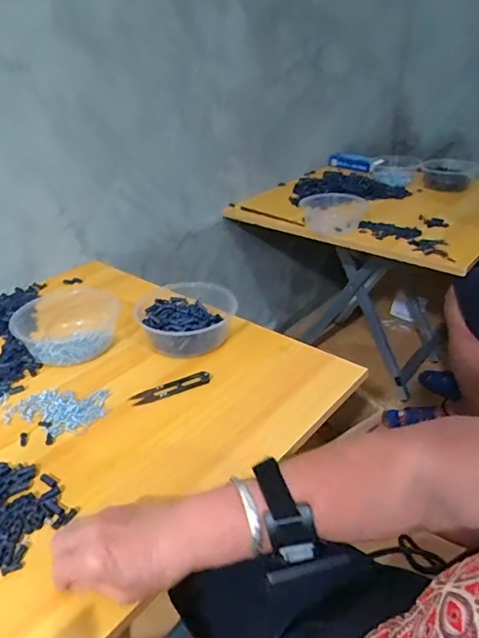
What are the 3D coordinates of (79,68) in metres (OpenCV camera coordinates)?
(-0.258, -0.404, 0.794)

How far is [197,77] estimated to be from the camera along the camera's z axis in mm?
927

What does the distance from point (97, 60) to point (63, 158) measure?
169mm

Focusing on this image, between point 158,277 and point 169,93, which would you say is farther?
point 158,277

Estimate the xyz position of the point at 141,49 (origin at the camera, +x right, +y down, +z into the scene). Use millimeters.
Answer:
(-165, -457, 835)

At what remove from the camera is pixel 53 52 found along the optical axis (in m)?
0.757

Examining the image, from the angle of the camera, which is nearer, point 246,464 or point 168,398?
point 246,464

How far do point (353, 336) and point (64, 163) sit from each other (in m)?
0.942

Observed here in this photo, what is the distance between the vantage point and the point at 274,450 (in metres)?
0.519

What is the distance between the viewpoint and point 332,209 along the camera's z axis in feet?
3.320

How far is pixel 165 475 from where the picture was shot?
1.625 feet

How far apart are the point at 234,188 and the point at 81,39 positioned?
51.3 cm

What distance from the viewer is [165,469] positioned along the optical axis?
19.78 inches

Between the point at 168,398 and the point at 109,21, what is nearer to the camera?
the point at 168,398

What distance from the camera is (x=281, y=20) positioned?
111.2 centimetres

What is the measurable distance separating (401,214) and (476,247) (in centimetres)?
16.2

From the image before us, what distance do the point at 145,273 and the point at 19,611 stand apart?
2.701 ft

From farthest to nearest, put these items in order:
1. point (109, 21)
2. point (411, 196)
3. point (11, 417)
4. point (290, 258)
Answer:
point (290, 258)
point (411, 196)
point (109, 21)
point (11, 417)

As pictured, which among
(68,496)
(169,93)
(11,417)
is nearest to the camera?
(68,496)

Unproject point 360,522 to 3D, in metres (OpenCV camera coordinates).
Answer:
(0.090, 0.151, 0.366)

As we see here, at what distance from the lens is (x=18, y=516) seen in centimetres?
44.6

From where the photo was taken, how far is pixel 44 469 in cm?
49.8

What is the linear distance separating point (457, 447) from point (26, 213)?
0.725 m
